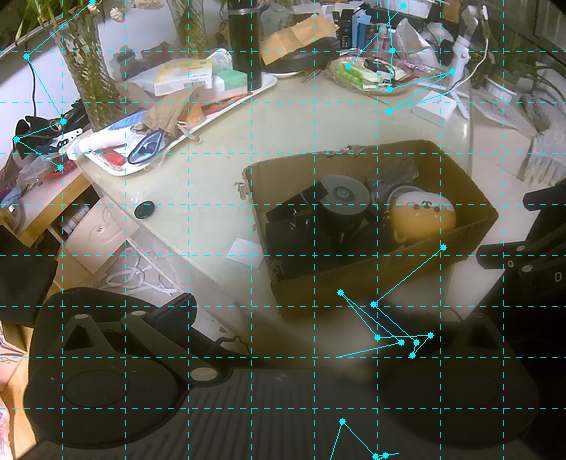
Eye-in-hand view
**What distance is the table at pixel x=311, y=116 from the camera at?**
45.3 centimetres.

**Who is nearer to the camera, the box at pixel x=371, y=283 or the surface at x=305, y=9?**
The box at pixel x=371, y=283.

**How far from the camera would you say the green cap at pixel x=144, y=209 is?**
32.0 centimetres.

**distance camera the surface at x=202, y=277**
27.8 centimetres.

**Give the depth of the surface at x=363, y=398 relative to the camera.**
5.0 centimetres.

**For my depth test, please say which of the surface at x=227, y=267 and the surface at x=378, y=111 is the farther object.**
The surface at x=378, y=111.

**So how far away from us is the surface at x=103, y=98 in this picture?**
38.2 centimetres.

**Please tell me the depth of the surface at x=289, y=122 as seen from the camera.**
44.1 centimetres.

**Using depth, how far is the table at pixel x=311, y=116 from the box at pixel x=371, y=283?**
35.7 centimetres.

